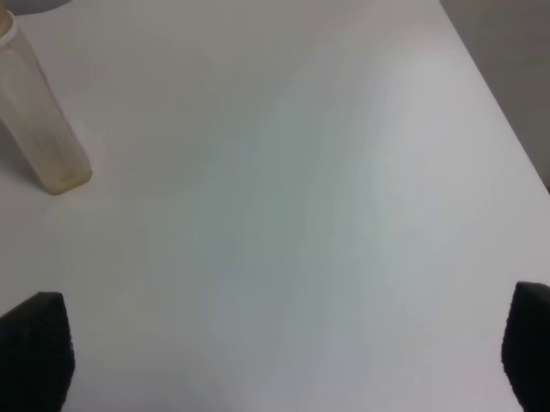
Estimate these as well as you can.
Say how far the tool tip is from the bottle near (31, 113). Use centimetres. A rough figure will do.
The gap is 40 cm.
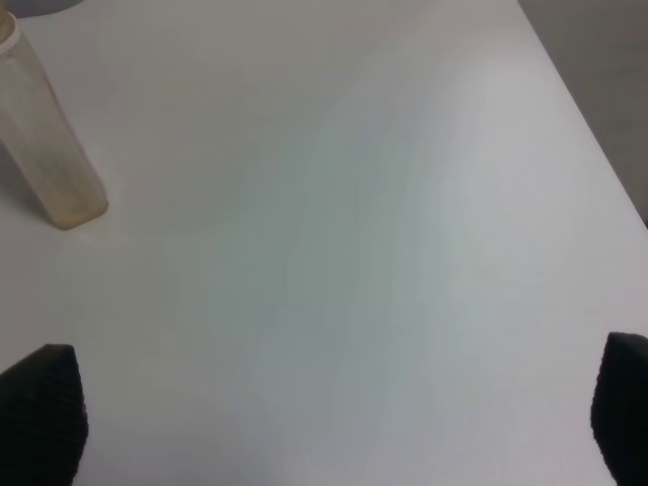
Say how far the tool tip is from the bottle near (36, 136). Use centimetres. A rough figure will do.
The gap is 40 cm.
